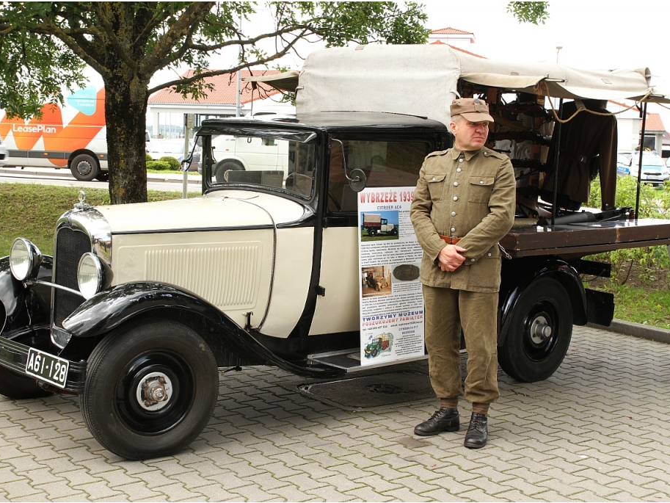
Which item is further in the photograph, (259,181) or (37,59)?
(37,59)

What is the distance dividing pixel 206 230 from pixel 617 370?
394 cm

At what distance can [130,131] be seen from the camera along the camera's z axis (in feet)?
28.5

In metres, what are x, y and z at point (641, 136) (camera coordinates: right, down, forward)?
(2.64, -0.99, 6.47)

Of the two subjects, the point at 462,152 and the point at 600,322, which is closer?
the point at 462,152

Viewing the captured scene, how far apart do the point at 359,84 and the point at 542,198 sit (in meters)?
2.05

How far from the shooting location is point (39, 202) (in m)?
13.5

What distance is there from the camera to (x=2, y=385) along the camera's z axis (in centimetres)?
515

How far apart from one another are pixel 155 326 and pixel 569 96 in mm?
3322

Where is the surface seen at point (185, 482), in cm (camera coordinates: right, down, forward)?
(-79, 121, 396)

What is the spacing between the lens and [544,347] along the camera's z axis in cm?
605

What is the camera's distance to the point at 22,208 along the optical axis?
42.8 ft

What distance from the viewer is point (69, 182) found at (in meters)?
19.4

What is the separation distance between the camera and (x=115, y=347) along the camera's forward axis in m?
4.10

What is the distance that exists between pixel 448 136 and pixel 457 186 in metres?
0.94

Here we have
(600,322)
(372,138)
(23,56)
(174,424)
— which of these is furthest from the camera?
(23,56)

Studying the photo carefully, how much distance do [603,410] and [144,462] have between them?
3259mm

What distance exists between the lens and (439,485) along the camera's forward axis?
4.01m

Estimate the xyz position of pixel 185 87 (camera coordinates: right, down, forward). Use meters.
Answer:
(-2.13, -2.33, 10.73)

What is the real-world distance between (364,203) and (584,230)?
185 centimetres

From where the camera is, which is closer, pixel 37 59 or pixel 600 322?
pixel 600 322

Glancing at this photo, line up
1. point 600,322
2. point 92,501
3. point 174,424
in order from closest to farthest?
1. point 92,501
2. point 174,424
3. point 600,322

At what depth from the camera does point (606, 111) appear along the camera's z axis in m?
6.52
